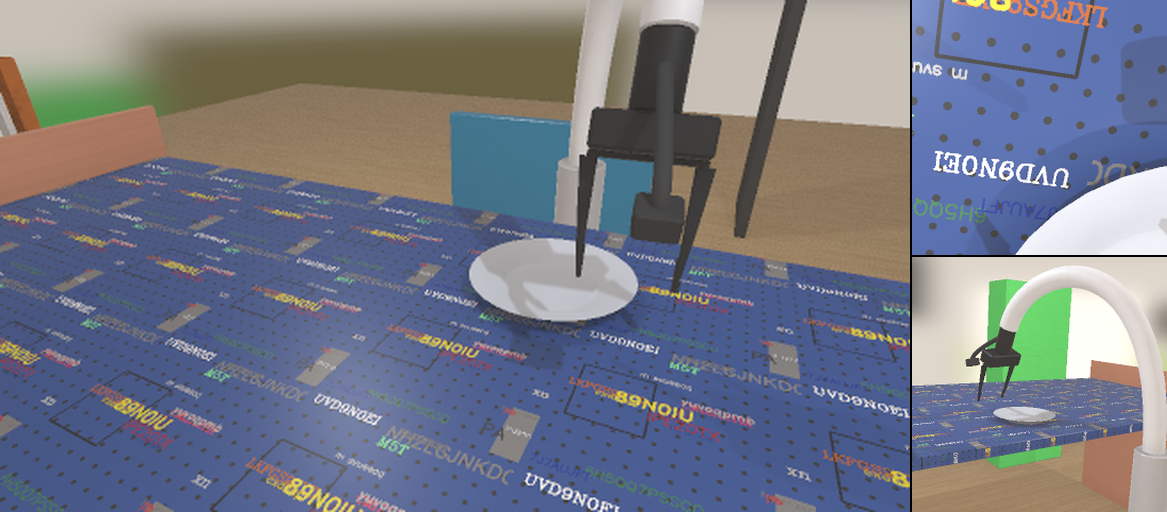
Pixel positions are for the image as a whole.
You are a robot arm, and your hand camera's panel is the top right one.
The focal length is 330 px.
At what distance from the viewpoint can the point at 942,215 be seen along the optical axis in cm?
16.8

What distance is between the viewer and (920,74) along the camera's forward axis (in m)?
0.147

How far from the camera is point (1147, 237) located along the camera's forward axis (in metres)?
0.183

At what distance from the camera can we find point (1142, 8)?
154 millimetres
